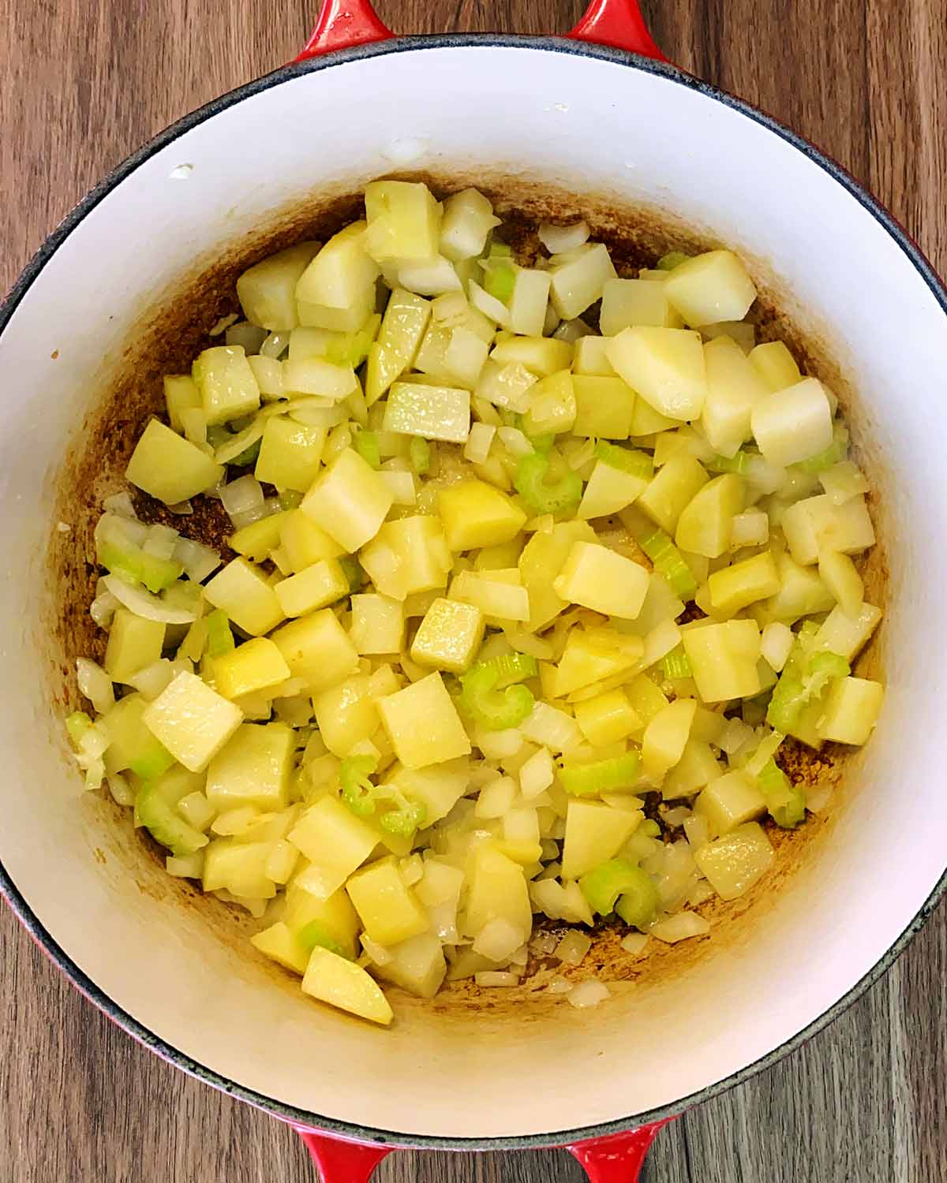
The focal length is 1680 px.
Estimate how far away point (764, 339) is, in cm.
42.5
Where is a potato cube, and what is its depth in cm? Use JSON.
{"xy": [348, 501], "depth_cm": 40.3}
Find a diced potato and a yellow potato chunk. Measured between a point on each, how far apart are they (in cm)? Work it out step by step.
Diced potato: at (729, 395), depth ~ 40.4 cm
Yellow potato chunk: at (435, 725), depth ~ 40.3 cm
Difference across the image ~ 10.6 cm
Depth difference = 40.4 - 40.3 = 0.1 cm
Straight-line distance = sqrt(difference across the image**2 + depth difference**2) = sqrt(10.6**2 + 0.1**2) = 10.6 cm
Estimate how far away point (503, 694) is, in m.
0.41
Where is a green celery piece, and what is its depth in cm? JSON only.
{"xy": [600, 775], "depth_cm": 40.9}
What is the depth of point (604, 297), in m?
0.42
